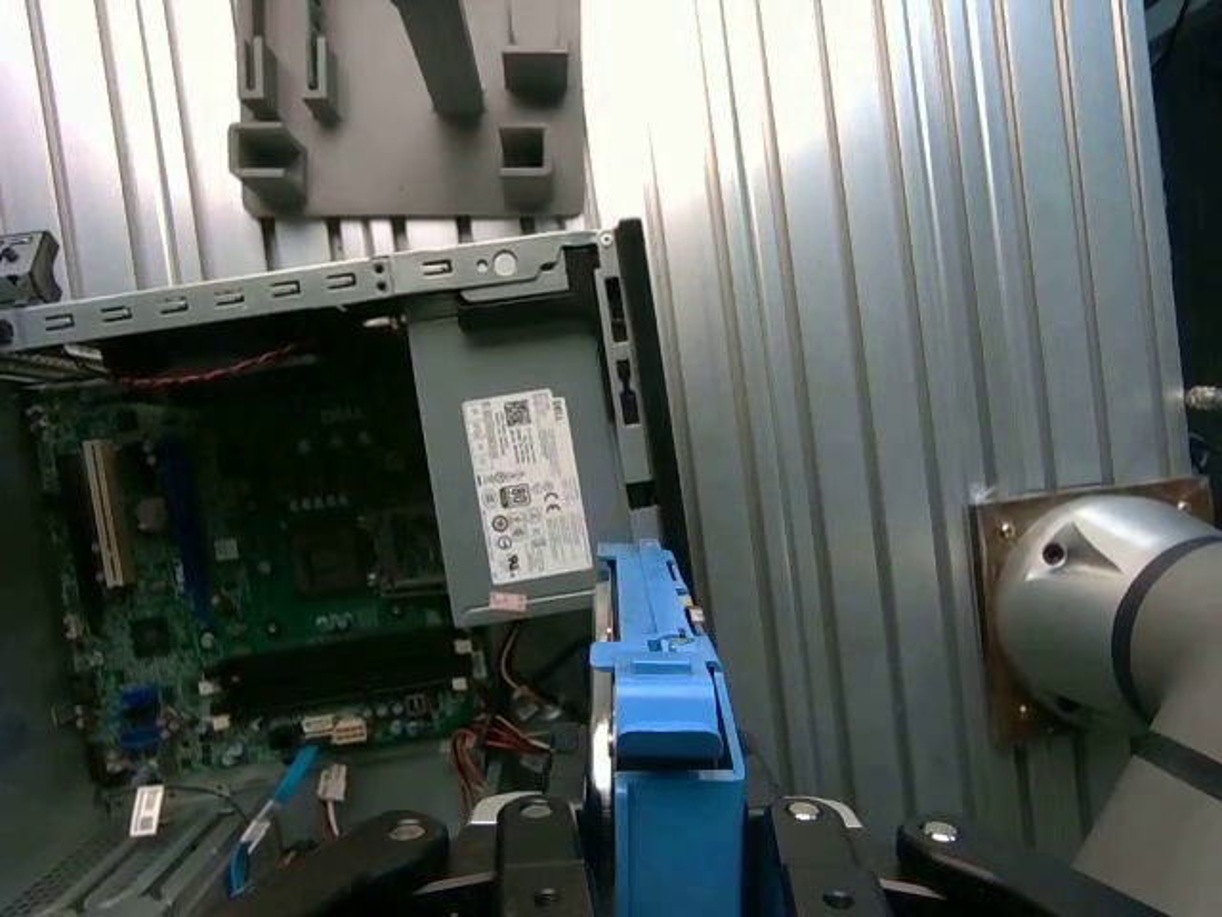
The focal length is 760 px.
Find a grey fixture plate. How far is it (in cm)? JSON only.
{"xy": [358, 144], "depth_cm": 46.1}
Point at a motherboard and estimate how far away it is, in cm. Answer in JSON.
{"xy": [249, 572], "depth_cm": 45.0}
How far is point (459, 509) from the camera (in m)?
0.316
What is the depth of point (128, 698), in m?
0.444
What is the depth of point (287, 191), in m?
0.442
